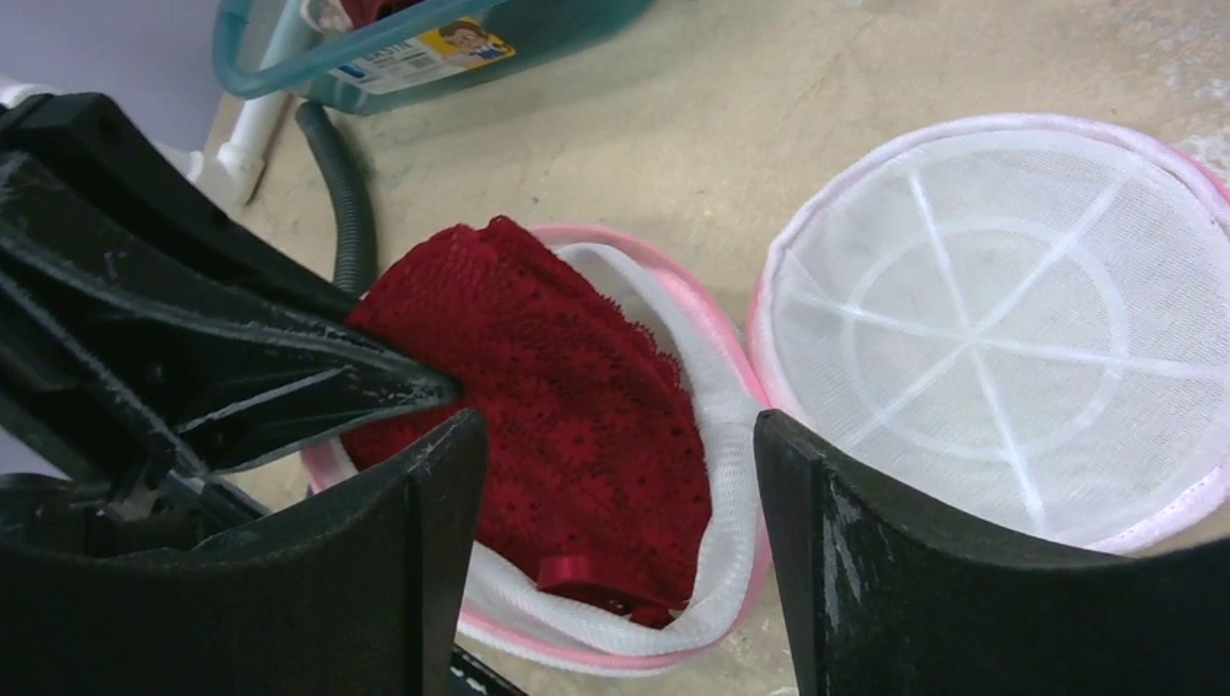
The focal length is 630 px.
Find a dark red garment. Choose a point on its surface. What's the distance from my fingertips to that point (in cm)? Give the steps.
Where the fingertips would meet: at (620, 423), depth ≈ 15.0 cm
Dark red garment: at (480, 305), depth ≈ 16.8 cm
Ahead = object depth - fingertip depth = 16.8 - 15.0 = 1.8 cm
Right of the fingertips ≈ -3.7 cm
Down from the fingertips ≈ -2.9 cm
Total distance = √(ahead² + right² + down²) = √(1.8² + (-3.7)² + (-2.9)²) = 5.0 cm
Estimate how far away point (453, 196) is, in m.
0.400
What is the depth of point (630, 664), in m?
0.173
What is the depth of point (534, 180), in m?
0.365
